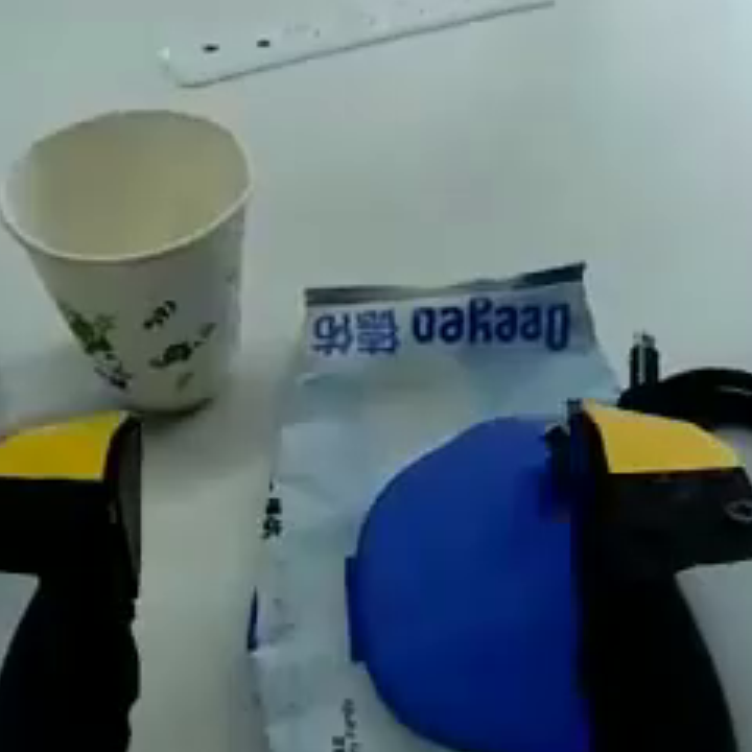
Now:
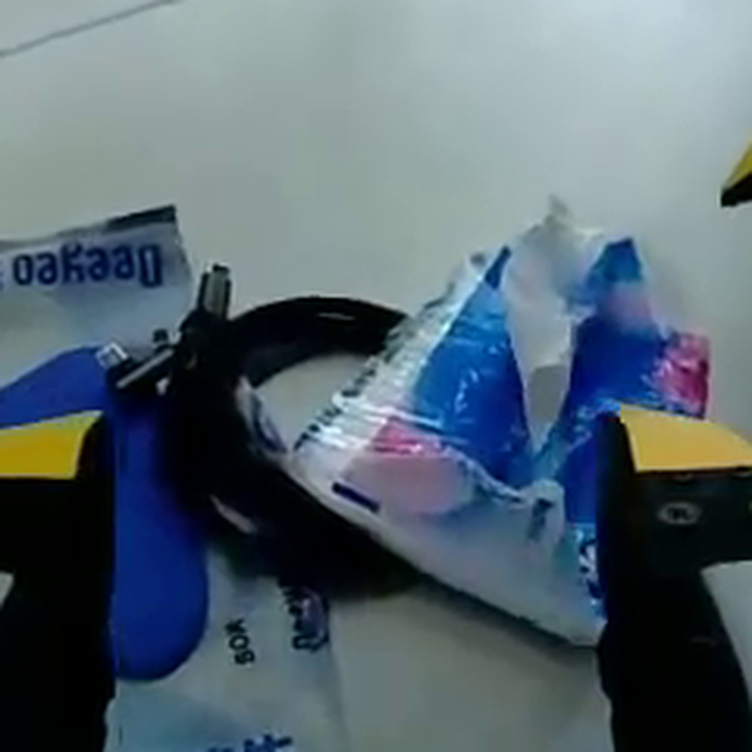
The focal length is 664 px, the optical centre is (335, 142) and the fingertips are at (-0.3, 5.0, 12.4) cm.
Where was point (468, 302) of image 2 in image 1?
out of view
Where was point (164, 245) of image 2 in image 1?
[572, 305]
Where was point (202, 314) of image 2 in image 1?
[642, 391]
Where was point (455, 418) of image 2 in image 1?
out of view
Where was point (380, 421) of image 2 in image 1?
out of view
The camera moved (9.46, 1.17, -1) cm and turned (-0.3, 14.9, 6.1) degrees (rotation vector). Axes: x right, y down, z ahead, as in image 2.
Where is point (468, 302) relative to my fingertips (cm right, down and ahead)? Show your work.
Same point in image 1: out of view, so can't triangulate
Depth by eye: about 22.6 cm
Right of the camera: about 4.7 cm
Down from the camera: about 5.6 cm
Offset = (right, down, depth) - fingertips = (4.7, 5.6, 22.6) - (-0.3, 5.0, 12.4) = (5.0, 0.6, 10.2) cm
Would closing now pinch that exact spot? no
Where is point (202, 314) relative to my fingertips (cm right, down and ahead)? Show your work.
Same point in image 1: (642, 391)
Lens distortion: too large to triangulate
Depth by eye: about 20.6 cm
Right of the camera: about -4.3 cm
Down from the camera: about 5.6 cm
Offset = (right, down, depth) - fingertips = (-4.3, 5.6, 20.6) - (-0.3, 5.0, 12.4) = (-4.0, 0.6, 8.2) cm
Would closing now pinch that exact spot? no
